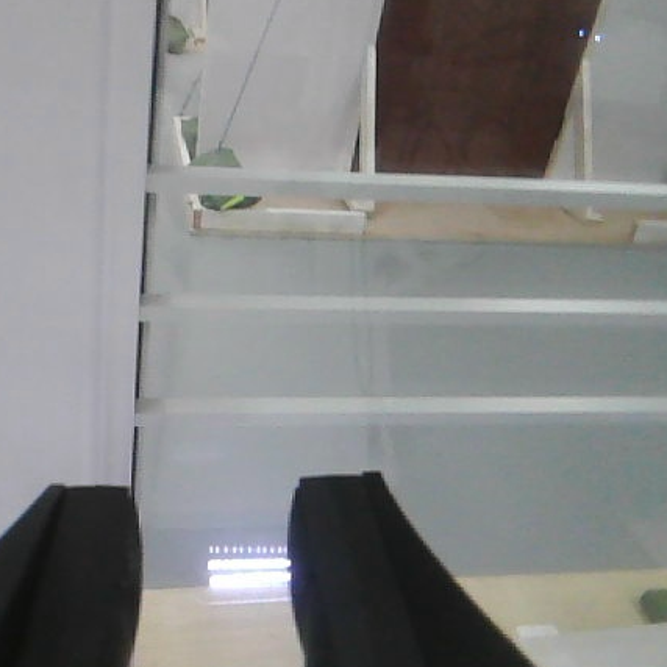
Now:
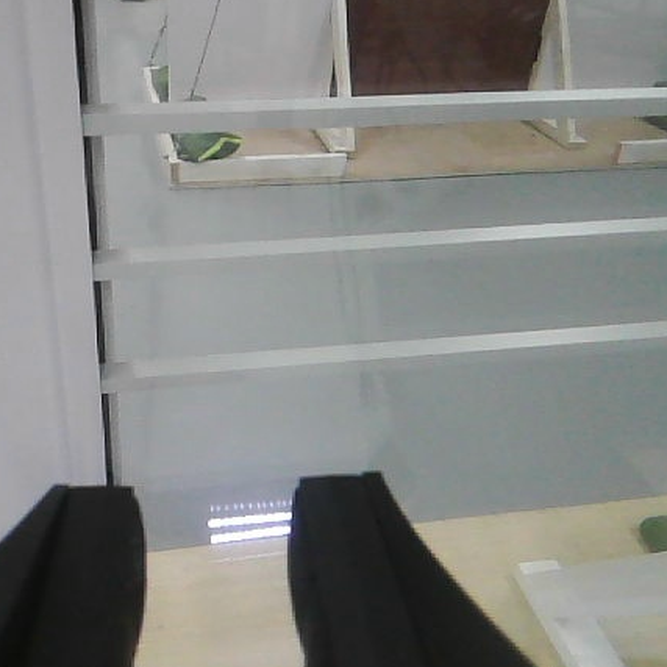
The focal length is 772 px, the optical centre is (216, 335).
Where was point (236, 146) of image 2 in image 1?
[259, 198]
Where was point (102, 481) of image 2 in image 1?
hidden
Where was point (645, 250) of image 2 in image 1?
[656, 327]
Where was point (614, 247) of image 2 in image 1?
[626, 322]
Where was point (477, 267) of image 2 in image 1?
[490, 333]
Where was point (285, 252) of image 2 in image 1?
[303, 306]
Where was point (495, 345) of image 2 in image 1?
[504, 410]
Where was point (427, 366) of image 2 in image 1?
[436, 425]
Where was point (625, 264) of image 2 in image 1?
[636, 340]
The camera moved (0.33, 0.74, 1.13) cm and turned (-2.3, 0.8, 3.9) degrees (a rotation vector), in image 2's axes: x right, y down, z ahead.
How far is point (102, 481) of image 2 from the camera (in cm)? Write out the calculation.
Same point in image 1: hidden, so can't triangulate
Depth ≈ 42.3 cm
